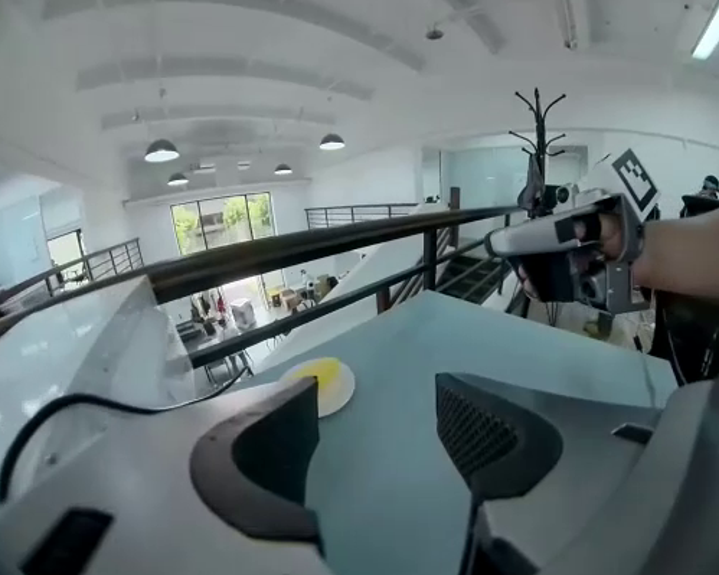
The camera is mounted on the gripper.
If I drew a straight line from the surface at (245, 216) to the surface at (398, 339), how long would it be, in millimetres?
~7777 millimetres.
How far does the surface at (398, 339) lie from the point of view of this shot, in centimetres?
~53.6 centimetres.
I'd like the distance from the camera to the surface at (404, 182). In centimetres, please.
~447.2 centimetres.
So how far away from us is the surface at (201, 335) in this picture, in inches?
~239.2 inches.
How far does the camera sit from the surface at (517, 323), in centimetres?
~49.8 centimetres.
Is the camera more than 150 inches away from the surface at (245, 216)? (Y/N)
Y.
